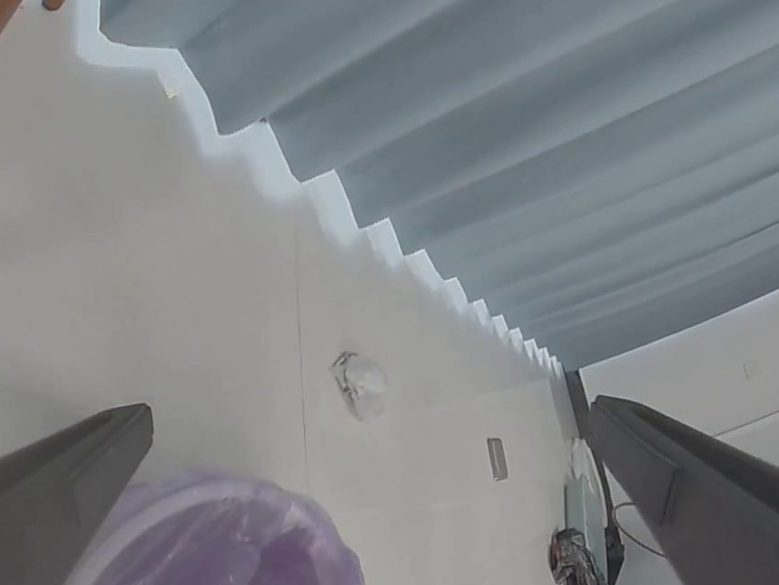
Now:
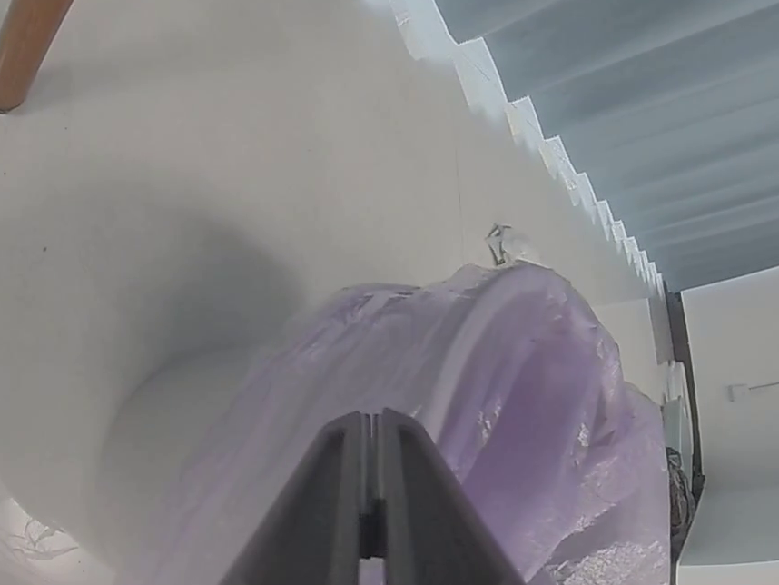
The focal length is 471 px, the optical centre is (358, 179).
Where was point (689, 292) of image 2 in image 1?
[587, 369]
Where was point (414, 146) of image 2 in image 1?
[250, 291]
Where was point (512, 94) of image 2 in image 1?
[366, 219]
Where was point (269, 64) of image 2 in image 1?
[95, 237]
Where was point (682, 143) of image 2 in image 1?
[543, 246]
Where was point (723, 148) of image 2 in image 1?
[585, 246]
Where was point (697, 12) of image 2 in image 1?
[530, 139]
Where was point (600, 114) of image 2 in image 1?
[456, 230]
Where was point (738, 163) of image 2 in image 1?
[603, 257]
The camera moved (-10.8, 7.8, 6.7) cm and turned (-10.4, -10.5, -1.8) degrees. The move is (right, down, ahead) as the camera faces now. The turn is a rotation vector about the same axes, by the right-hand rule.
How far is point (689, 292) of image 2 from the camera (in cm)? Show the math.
Match in image 1: (587, 369)
Lens distortion: too large to triangulate
Depth by eye ≈ 220.5 cm
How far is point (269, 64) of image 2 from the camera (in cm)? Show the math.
Match in image 1: (95, 237)
Lens distortion: too large to triangulate
Depth by eye ≈ 45.4 cm
